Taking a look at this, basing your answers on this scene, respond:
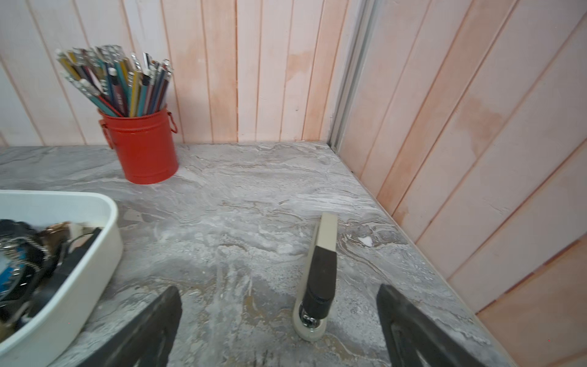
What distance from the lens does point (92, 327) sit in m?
0.203

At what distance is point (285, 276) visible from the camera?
0.872 feet

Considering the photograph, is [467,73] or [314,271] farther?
[467,73]

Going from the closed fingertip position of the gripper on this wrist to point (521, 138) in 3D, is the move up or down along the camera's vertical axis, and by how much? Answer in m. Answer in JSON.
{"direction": "up", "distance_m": 0.097}

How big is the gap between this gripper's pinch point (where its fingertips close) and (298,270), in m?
0.191

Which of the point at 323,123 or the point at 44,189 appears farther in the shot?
the point at 323,123

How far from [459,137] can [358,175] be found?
0.784ft

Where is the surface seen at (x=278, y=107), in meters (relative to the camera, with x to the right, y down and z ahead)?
(-0.007, -0.178, 0.530)

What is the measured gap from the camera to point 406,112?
39.1 cm

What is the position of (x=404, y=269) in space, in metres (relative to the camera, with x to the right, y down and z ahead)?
(0.176, 0.118, 0.293)

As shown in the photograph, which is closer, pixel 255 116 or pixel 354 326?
pixel 354 326

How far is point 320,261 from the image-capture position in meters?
0.226

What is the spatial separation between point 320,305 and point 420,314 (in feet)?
0.443

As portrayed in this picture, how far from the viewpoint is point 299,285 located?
258mm

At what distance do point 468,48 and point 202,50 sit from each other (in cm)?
46.9

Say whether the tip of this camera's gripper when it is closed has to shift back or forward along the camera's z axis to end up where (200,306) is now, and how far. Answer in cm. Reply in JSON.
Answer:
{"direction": "forward", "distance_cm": 13.4}

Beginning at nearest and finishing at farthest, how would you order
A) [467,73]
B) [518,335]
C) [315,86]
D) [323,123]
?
1. [518,335]
2. [467,73]
3. [315,86]
4. [323,123]

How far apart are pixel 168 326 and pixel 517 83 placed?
0.400 metres

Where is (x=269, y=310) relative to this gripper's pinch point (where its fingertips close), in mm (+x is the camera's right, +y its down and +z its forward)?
(-14, 87, 138)

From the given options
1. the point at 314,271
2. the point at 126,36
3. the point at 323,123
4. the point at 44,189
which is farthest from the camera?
the point at 323,123

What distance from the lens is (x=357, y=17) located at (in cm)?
46.5

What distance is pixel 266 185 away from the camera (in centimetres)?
41.1

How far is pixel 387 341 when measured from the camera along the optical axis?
0.087 metres

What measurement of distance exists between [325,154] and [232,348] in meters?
0.435

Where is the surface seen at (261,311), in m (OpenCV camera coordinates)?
(-0.022, 0.138, 0.232)

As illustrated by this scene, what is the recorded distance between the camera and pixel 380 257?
305 mm

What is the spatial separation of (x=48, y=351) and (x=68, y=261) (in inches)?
2.60
